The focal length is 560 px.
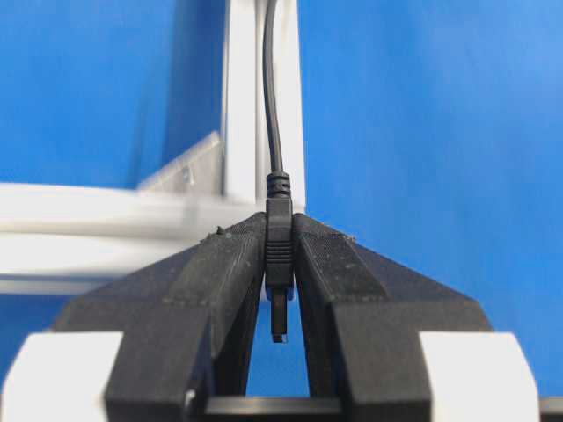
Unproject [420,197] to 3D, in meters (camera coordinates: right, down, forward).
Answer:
(0.066, -0.004, 0.250)

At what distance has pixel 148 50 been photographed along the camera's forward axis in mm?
255

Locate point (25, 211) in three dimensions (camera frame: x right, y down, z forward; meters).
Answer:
(-0.078, 0.001, 0.178)

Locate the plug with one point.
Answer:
(278, 254)

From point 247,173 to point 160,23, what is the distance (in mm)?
104

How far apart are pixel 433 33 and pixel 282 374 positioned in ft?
0.659

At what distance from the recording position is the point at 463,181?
0.851ft

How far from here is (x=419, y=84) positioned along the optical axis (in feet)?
0.923

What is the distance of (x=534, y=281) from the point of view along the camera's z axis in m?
0.243

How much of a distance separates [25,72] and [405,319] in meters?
0.218

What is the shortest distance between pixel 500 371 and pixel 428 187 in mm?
198

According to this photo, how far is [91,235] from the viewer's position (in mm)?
186

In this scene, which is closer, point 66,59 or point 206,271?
point 206,271

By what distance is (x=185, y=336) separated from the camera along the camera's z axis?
68mm

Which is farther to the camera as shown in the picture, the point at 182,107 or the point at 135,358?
the point at 182,107

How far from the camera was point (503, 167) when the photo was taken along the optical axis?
0.881 ft

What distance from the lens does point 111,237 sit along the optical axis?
18.6 cm

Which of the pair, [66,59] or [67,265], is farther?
[66,59]
